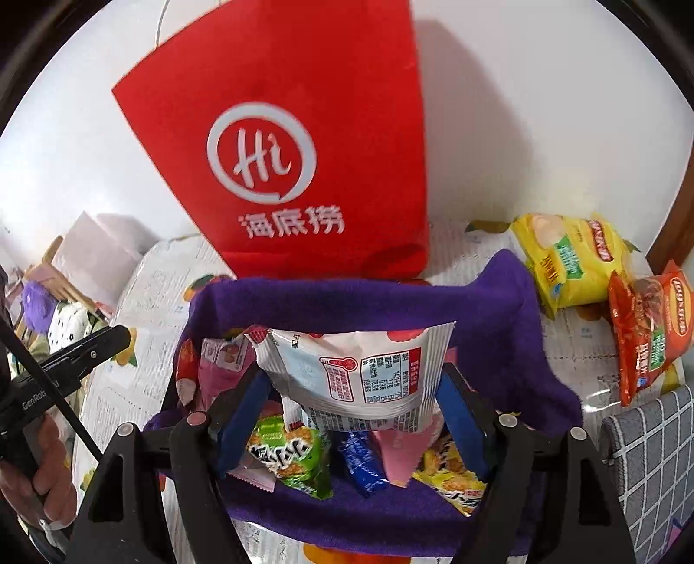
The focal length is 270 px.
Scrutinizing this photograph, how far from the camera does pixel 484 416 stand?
0.071 m

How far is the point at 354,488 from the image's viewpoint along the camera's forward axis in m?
0.163

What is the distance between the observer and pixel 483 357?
20.3 centimetres

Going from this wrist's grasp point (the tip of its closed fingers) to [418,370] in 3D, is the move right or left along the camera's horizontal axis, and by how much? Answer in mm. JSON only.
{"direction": "right", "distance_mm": 25}

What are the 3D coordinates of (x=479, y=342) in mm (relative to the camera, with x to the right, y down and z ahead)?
(110, 41, 209)

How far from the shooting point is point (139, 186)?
32.3 cm

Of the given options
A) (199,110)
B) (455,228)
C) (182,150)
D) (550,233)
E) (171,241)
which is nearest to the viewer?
(199,110)

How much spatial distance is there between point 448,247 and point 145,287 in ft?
1.541

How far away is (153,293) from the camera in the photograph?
13.36 inches

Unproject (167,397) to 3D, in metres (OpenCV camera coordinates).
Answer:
(-0.180, 0.100, 0.200)

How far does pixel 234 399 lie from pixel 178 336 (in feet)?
0.877

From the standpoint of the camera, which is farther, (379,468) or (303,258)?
(303,258)

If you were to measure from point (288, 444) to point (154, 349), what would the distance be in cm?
26.7

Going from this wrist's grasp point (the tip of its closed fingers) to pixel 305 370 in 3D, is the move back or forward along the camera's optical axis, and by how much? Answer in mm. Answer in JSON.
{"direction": "back", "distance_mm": 23}

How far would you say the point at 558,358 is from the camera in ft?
0.627

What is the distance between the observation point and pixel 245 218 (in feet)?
0.703

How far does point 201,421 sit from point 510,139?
1.107 ft

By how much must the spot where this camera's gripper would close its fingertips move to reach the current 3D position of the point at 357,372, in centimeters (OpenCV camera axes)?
(0.1, -0.7, -2.9)

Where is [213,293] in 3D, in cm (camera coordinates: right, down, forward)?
(-15.3, -0.2, 26.5)

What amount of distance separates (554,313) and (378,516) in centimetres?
22.2

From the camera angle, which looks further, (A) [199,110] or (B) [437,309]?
(B) [437,309]

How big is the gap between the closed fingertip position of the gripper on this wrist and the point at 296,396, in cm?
3.3

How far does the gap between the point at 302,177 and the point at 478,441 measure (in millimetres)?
181

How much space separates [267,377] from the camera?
108mm

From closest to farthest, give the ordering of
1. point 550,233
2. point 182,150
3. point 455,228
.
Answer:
point 182,150 → point 550,233 → point 455,228

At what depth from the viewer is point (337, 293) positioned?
0.778ft

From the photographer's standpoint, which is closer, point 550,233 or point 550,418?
point 550,418
